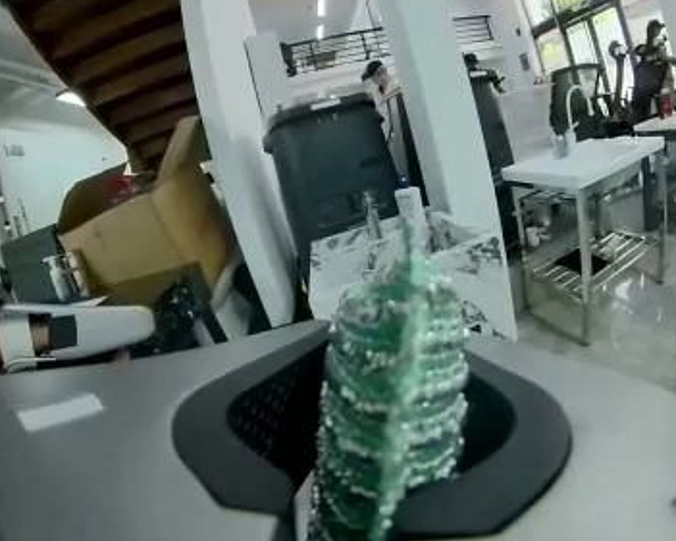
Input: Let me know the depth of point 364,124. I need it in millimetres. Tell me briefly.
Output: The z-distance from the camera to point 364,124 is 1190 millimetres.
Input: What's the straight distance from point 528,230 over to point 492,76? I need it in millimetres. Tell me briefly.
Output: The distance of point 528,230 from point 492,76 is about 909 millimetres.
Input: Determine whether point 361,384 is located at a distance greater than 36 millimetres from the camera.
Output: yes
Input: What's the z-distance of point 528,49 from the camera? I need it in millimetres. Tell me briefly.
Output: Relative to the camera, point 528,49 sits at a depth of 4214 millimetres.
